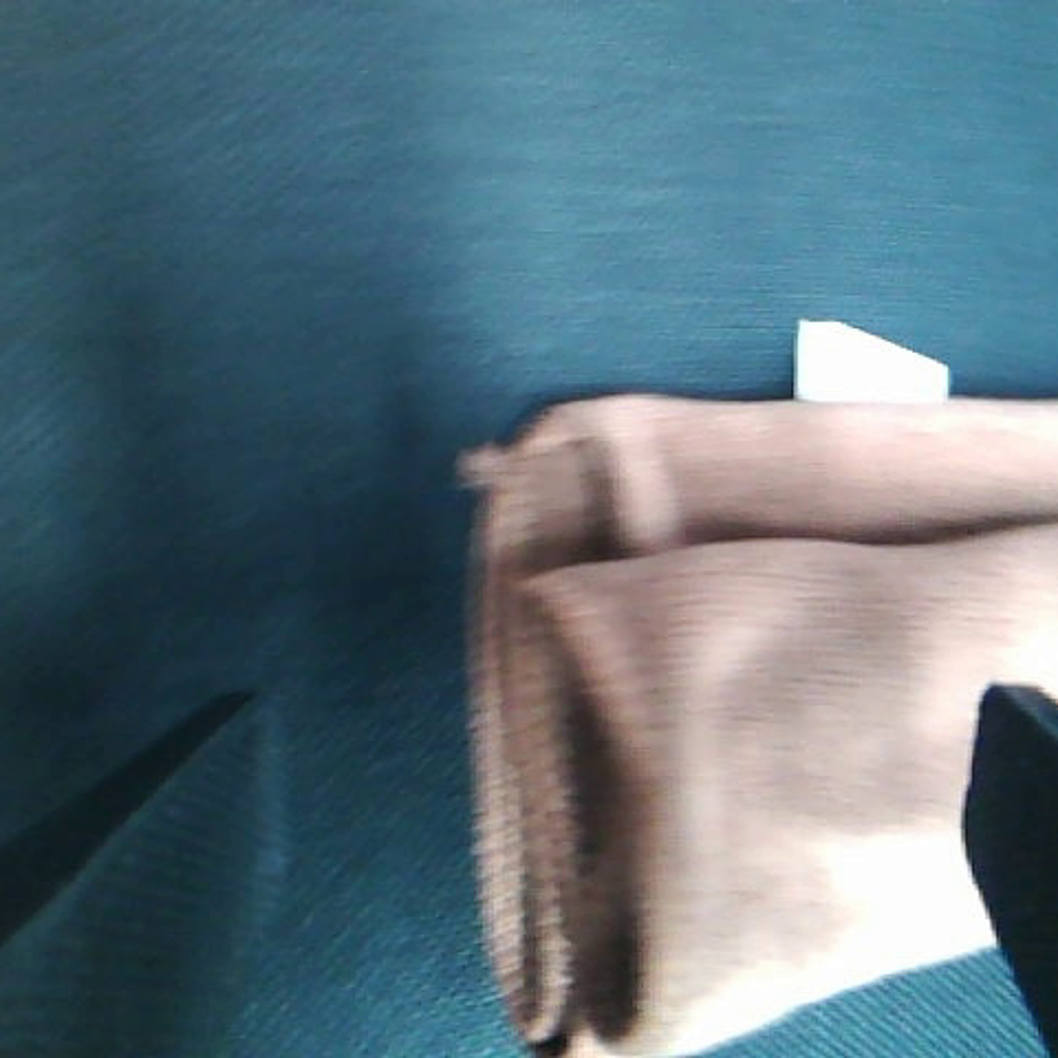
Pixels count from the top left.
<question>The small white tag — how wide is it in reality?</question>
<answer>The small white tag: about 0.012m.</answer>
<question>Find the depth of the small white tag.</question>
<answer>That's 0.191m.</answer>
